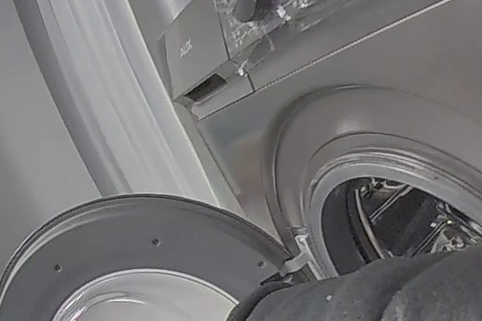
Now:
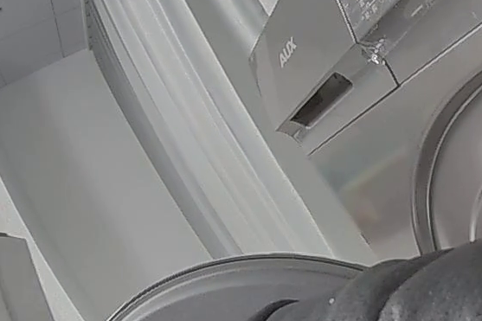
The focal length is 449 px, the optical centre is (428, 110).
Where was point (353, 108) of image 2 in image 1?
[226, 98]
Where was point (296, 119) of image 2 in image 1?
[189, 96]
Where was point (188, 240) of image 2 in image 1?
[80, 179]
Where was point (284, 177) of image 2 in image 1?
[180, 130]
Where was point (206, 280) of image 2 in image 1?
[108, 211]
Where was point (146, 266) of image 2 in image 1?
[36, 201]
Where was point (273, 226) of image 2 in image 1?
[166, 171]
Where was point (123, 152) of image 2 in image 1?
[24, 82]
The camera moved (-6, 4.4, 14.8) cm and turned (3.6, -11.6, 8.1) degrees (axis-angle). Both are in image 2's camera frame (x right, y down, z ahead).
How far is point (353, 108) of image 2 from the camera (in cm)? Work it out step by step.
In image 1: (226, 98)
Lens distortion: too large to triangulate
Depth ≈ 35.1 cm
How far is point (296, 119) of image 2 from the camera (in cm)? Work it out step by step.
In image 1: (189, 96)
Lens distortion: too large to triangulate
Depth ≈ 42.6 cm
